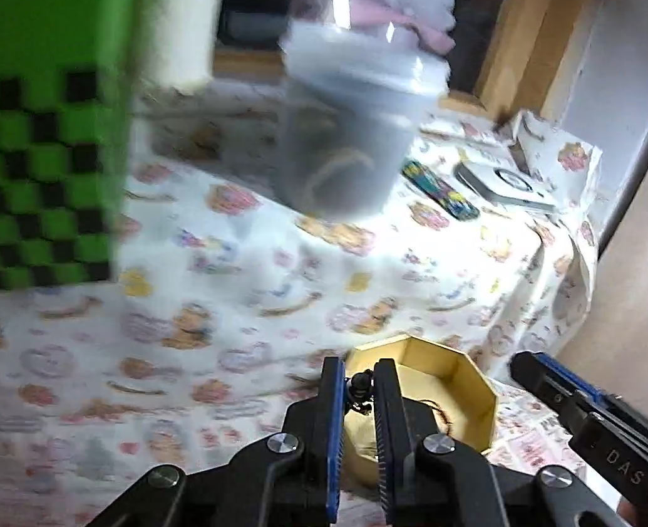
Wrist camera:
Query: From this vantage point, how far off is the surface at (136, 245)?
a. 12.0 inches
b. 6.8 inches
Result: b.
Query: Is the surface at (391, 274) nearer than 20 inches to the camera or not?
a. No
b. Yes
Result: b.
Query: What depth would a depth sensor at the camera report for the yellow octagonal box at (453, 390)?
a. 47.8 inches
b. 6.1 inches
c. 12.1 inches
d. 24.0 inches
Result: c.
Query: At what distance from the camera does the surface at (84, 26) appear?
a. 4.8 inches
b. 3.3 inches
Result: b.
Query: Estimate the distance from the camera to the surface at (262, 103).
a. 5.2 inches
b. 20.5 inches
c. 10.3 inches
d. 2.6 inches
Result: c.
